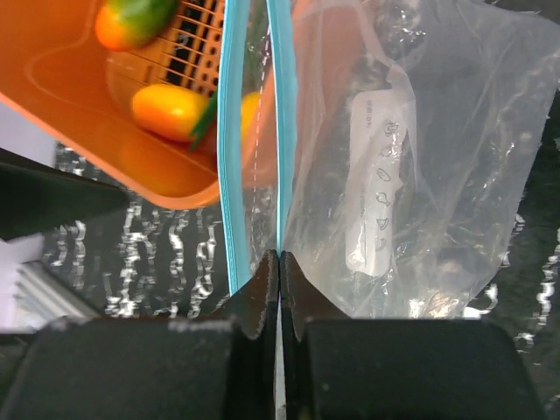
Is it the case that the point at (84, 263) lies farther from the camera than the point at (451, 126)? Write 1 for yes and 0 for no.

1

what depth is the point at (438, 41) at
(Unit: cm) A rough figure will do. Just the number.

31

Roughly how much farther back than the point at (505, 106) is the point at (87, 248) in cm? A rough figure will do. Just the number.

28

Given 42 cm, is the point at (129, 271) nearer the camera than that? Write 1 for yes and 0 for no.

0

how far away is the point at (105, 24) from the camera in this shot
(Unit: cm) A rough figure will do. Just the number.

40

